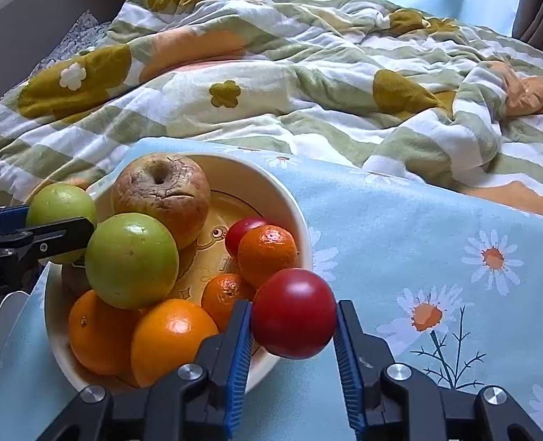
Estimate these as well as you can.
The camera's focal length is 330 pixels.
- Can you estimate how far the spot at pixel x=82, y=185 is from the spot at pixel x=471, y=218? I need it in cm. Answer in JSON.
- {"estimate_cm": 67.8}
- How far away from the viewer does the spot at pixel x=48, y=255 sit? I need it in cm. Answer in JSON.
- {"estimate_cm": 14.7}
- How far from the camera would you say the red fruit near x=294, y=315 is? I need it in cm. Answer in JSON.
- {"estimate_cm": 10.2}
- Pick the farther one: the spot at pixel x=286, y=400 or the spot at pixel x=392, y=197. Answer in JSON.
- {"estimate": "spot at pixel x=392, y=197"}
